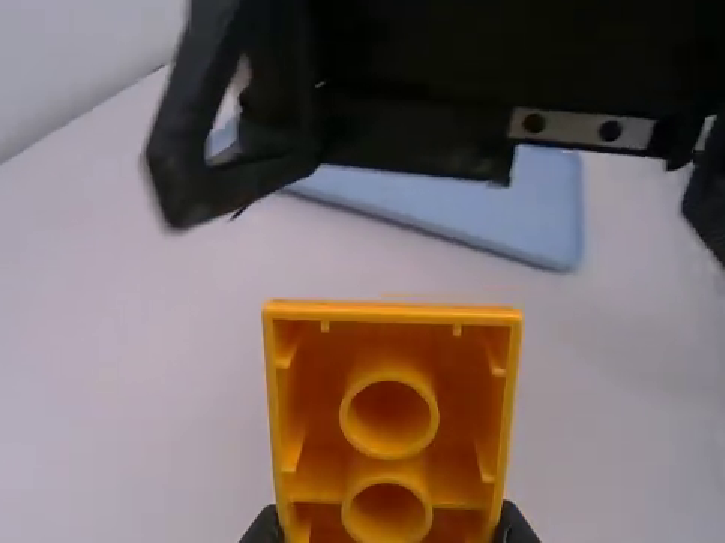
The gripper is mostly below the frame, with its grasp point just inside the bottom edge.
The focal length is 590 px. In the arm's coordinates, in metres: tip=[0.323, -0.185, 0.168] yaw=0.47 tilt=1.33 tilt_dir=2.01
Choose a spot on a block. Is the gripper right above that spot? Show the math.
Block: at (391, 477)
Spot straight below the gripper: (373, 539)
Error right in the picture ≈ 0.000 m
Error up in the picture ≈ -0.002 m
Picture right, in the arm's axes = (cos(yaw), sin(yaw)) = (cos(0.47), sin(0.47)) = (0.892, 0.453)
Picture up, in the arm's axes = (-sin(yaw), cos(yaw)) = (-0.453, 0.892)
Move = error right * picture right + error up * picture up = 0.000 * (0.892, 0.453) + (-0.002) * (-0.453, 0.892) = (0.001, -0.002) m
Target = tip + move = (0.323, -0.185) + (0.001, -0.002) = (0.324, -0.187) m
Distance to move = sqrt(0.001^2 + (-0.002)^2) = 0.002 m
Lined up (within 0.02 m)? 0.002 < 0.02, so yes
